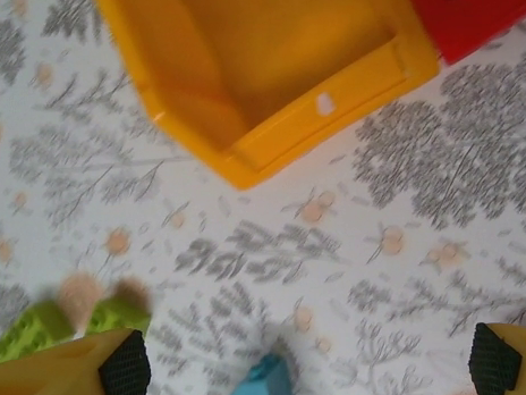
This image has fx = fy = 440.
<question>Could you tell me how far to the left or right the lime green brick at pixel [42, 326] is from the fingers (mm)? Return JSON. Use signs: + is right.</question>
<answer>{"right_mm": -173}</answer>
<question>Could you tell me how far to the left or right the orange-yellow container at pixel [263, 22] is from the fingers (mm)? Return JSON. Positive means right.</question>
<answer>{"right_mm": -23}</answer>
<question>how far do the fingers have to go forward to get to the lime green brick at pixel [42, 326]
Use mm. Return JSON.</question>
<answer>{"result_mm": 153}</answer>
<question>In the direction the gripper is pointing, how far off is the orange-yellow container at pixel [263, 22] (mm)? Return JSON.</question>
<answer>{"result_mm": 206}</answer>
